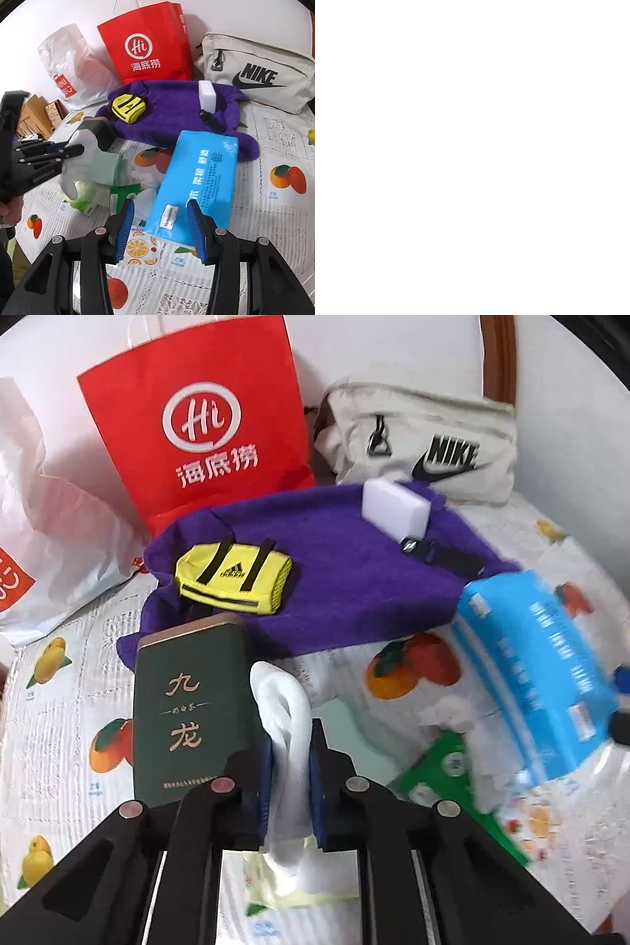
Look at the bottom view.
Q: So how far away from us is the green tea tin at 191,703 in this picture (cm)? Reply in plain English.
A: The estimated depth of the green tea tin at 191,703 from the camera is 15.0 cm.
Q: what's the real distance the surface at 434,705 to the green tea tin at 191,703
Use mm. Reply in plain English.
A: Going straight from the surface at 434,705 to the green tea tin at 191,703 covers 168 mm.
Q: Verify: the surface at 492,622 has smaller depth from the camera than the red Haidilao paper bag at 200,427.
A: yes
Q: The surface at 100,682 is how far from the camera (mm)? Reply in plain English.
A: The surface at 100,682 is at a depth of 232 mm.
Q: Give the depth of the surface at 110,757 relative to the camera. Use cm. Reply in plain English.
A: The camera is separated from the surface at 110,757 by 18.7 cm.
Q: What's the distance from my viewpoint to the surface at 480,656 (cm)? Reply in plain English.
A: The surface at 480,656 sits 21.0 cm from the camera.
